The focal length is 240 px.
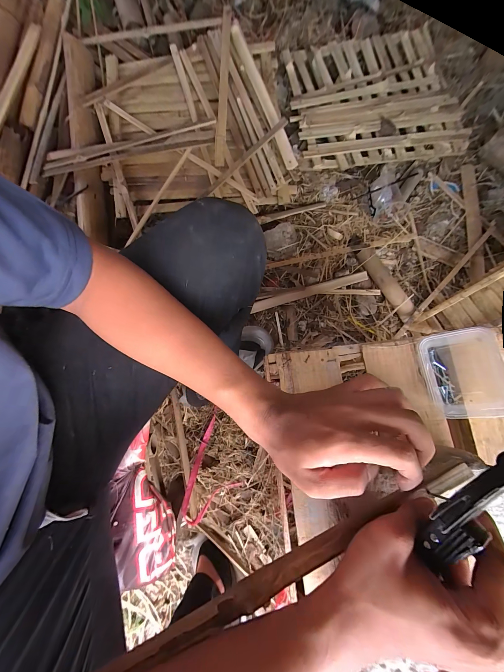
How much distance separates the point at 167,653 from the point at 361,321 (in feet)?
2.364

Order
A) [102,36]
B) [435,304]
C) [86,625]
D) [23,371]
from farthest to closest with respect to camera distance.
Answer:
[102,36] → [435,304] → [86,625] → [23,371]

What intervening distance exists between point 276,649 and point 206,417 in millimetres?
527

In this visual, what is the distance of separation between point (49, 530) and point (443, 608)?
1.288 feet

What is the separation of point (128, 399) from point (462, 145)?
3.845 ft

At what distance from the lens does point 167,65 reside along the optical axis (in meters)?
0.722

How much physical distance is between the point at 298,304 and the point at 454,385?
1.446ft

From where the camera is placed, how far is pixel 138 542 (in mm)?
416

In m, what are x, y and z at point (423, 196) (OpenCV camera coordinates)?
(0.537, -0.438, 0.766)

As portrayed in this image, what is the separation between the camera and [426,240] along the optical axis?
2.441 ft

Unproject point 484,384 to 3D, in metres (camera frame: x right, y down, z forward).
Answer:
(0.313, 0.065, 0.329)

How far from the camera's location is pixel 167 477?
0.665 meters

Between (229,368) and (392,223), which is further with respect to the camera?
(392,223)

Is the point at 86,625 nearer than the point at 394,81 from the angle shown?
Yes

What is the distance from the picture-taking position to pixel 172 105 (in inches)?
28.51

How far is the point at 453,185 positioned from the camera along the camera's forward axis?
76.7 centimetres

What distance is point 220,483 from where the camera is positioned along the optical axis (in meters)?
0.631

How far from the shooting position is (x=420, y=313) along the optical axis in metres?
0.671

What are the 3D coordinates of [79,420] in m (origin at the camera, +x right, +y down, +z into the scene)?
(-0.214, 0.105, 0.303)

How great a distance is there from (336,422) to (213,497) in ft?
1.925

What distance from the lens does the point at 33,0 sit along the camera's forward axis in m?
0.704

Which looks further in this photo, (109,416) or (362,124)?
(362,124)

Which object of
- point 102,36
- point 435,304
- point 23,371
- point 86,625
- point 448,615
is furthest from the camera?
point 102,36
